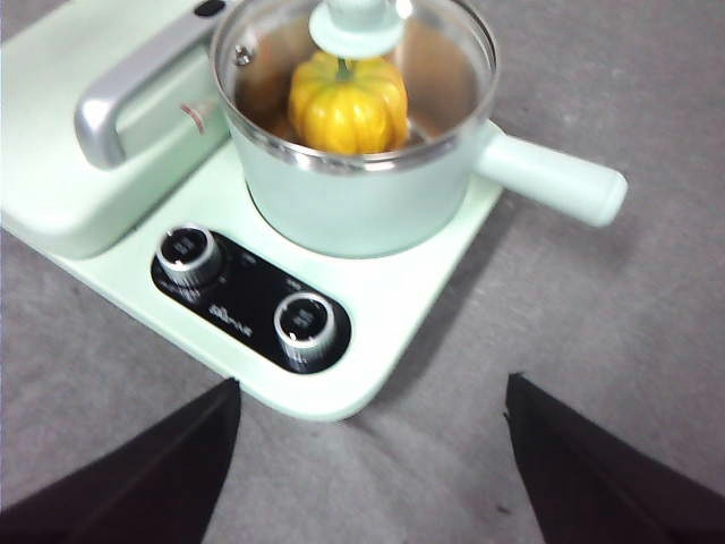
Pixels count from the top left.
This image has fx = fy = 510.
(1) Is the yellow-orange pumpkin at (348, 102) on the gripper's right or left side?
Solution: left
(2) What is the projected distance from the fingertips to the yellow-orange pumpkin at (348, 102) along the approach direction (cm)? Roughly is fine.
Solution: 23 cm
